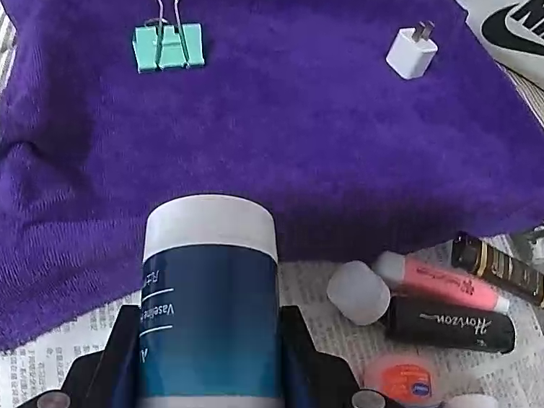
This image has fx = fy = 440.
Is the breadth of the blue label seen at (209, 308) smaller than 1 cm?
no
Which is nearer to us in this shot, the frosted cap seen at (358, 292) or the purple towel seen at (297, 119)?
Pretty sure it's the frosted cap.
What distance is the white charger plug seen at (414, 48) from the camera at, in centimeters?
Looks like 28.2 cm.
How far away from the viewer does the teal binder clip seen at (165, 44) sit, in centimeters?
Estimated at 25.8 cm.
